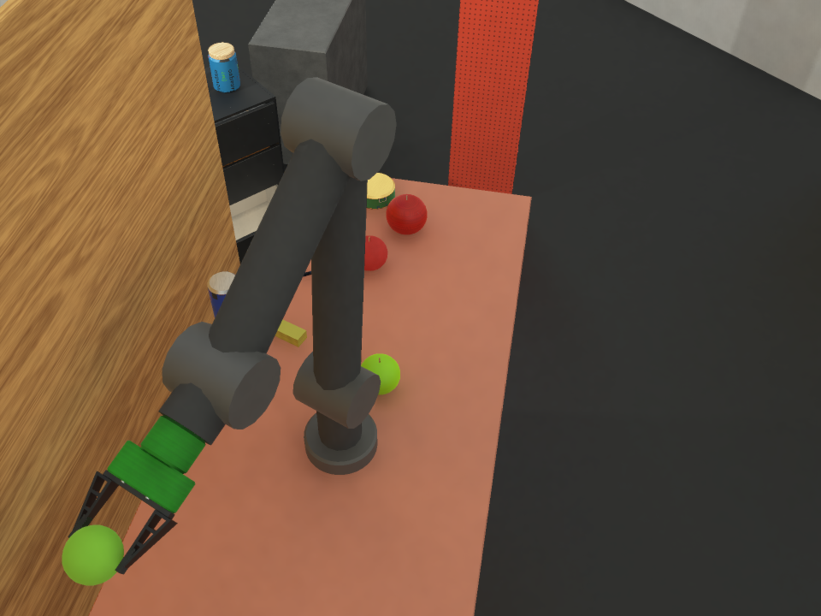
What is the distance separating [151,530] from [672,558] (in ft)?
5.61

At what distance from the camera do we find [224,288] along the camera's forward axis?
137.6cm

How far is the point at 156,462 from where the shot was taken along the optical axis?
2.874ft

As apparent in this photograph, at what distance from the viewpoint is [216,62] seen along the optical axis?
2275 millimetres

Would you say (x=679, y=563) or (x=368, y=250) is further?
(x=679, y=563)

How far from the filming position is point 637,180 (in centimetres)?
328.5

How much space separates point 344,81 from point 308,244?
8.157 ft

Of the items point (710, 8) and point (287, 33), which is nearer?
point (287, 33)

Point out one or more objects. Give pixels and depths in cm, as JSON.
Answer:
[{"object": "can", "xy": [380, 191], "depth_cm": 171.0}]

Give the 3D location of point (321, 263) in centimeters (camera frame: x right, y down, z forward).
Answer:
(-11.0, -5.4, 102.5)

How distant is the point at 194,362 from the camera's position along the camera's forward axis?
89.1cm

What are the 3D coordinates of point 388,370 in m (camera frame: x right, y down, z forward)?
(-0.036, 0.103, 1.361)

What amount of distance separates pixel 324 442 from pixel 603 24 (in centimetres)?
344.0

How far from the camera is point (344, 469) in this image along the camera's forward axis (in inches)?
50.32

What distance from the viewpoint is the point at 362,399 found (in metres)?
1.19

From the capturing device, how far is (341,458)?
127.4cm

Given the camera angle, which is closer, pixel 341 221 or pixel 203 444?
pixel 203 444

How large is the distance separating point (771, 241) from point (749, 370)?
65.8 cm
